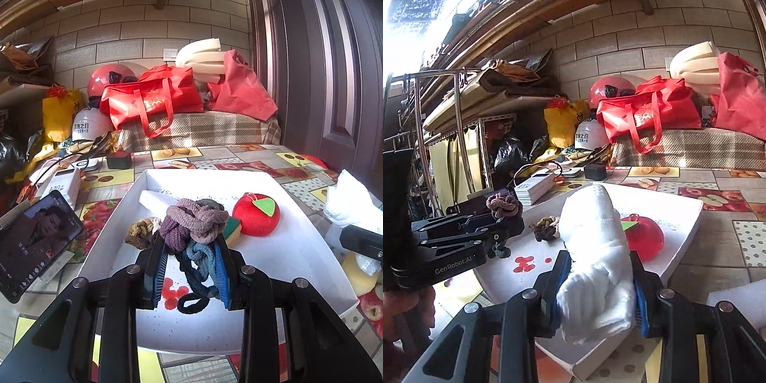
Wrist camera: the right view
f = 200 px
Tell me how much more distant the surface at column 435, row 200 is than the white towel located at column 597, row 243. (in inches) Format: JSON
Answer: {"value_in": 26.7}
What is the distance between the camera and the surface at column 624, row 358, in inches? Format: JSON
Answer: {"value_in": 4.7}
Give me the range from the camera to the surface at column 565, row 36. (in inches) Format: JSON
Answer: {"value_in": 41.0}
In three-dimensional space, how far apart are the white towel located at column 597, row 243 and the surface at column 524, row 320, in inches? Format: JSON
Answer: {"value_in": 2.3}
